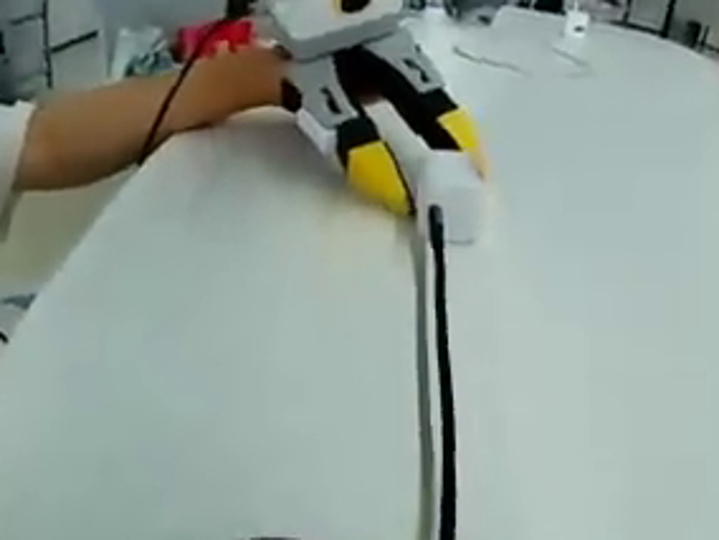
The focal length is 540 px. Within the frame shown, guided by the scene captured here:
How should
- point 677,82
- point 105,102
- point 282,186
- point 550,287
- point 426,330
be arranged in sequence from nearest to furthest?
1. point 426,330
2. point 550,287
3. point 282,186
4. point 105,102
5. point 677,82

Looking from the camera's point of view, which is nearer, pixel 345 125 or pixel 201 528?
pixel 201 528

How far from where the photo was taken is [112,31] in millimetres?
1368

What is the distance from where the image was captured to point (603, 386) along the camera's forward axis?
0.640ft

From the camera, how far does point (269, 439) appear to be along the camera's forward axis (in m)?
0.178

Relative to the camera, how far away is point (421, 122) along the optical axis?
32.9cm

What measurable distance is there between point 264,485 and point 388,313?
99 millimetres

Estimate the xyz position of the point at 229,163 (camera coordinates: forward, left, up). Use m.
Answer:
(0.376, 0.096, 0.077)

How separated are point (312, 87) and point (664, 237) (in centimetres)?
24.4

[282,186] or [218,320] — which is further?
[282,186]

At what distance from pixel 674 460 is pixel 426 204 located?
0.177 meters

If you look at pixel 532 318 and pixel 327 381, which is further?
pixel 532 318

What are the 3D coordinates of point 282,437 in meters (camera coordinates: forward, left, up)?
(0.178, 0.028, -0.056)

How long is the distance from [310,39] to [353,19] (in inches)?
1.12

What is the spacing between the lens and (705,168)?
1.400 ft

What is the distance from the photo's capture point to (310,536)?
14.6 cm

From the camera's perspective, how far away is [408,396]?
19.4cm

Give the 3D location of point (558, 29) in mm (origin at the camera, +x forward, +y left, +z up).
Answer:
(1180, -456, 619)

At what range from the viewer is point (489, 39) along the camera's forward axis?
904mm

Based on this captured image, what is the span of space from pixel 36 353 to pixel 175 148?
235 mm

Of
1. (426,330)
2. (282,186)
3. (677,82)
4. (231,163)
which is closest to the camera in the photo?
(426,330)

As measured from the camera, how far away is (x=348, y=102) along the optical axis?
318 mm

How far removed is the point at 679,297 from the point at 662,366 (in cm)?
6.4
